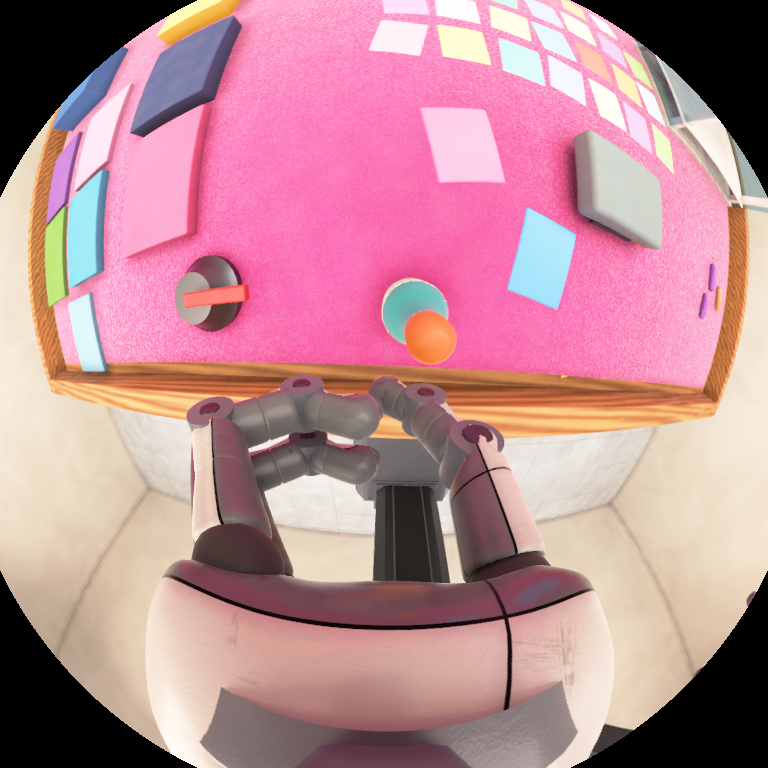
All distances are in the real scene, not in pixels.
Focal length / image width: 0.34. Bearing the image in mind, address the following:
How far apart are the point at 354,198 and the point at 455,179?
0.401ft

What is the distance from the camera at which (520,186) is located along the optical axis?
0.739 feet

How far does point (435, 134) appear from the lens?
20.0 centimetres

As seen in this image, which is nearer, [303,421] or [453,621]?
[453,621]

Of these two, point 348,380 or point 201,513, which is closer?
point 201,513

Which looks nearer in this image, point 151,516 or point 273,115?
point 273,115

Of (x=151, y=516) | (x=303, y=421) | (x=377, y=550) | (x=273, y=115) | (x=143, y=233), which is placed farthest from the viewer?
(x=151, y=516)

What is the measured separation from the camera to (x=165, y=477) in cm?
160.9

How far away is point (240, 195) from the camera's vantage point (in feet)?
0.762

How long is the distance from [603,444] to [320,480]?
2.026m

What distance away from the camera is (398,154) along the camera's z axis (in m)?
0.217

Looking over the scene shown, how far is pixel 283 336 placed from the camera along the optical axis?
0.319 metres

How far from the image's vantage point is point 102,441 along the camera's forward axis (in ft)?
3.930

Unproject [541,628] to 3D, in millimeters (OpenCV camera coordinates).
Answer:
(21, 33, 19)

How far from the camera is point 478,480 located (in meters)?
0.064

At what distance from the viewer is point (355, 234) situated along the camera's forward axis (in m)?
0.264

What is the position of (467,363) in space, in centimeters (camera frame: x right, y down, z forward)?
(11.2, -2.8, 33.3)

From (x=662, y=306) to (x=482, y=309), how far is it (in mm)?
420

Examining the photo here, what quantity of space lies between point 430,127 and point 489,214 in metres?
0.136

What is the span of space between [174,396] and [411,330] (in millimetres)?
369

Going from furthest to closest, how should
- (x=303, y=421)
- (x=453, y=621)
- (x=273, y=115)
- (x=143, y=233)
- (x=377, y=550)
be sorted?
1. (x=377, y=550)
2. (x=143, y=233)
3. (x=273, y=115)
4. (x=303, y=421)
5. (x=453, y=621)

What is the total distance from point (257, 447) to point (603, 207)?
168.0cm

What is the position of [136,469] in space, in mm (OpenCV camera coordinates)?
(-2416, 835, 1580)
